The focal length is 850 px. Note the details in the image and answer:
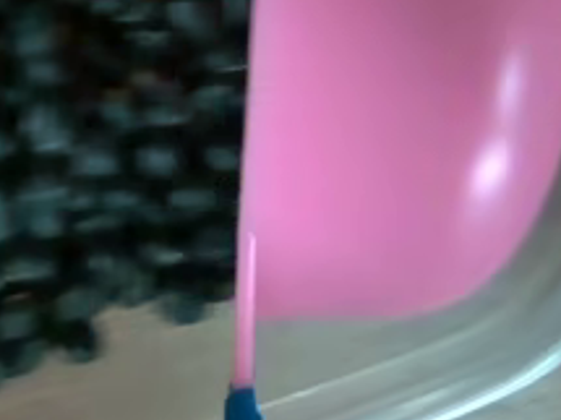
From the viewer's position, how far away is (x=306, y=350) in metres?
0.223

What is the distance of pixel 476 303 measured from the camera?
0.790ft

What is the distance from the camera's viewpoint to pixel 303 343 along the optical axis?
22.2 cm

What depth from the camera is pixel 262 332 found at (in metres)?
0.215

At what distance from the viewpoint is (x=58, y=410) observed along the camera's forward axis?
20.0 centimetres

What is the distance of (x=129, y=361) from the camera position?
20.3cm

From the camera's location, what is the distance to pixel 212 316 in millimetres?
207

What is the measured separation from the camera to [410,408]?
0.247 meters

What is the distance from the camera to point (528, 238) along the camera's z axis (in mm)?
240
